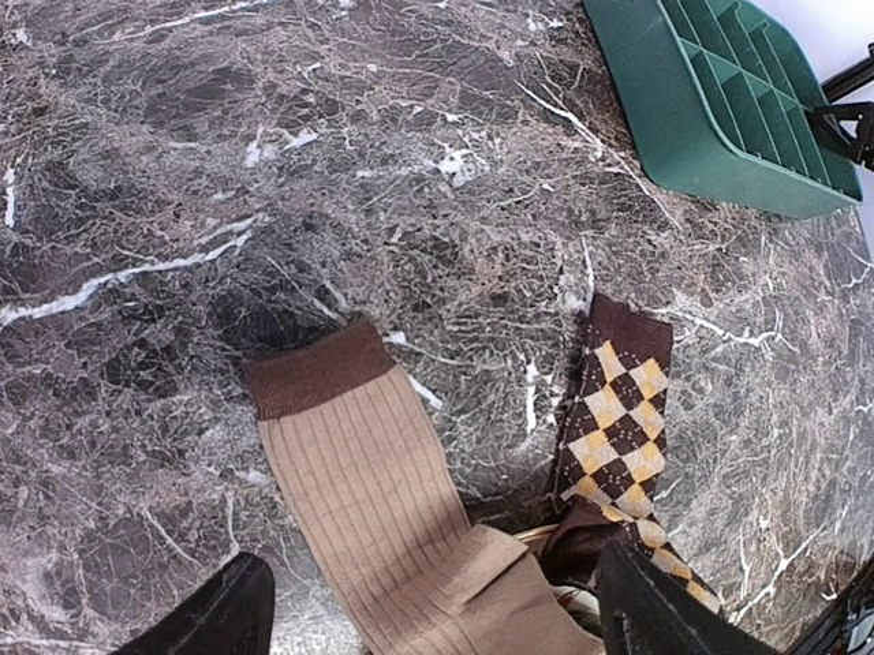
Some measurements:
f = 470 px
Q1. The green plastic divided tray at column 717, row 85 is fixed in place; which horizontal direction should the tan sock be shifted to reach it?
A1. Right.

Q2. Looking at the photo, should the gripper move up or down to decrease its distance from the tan sock?
A2. Down.

Q3. The green plastic divided tray at column 717, row 85 stays where it is. Does the tan sock need to move up or down in the image to get there?
A3. Up.

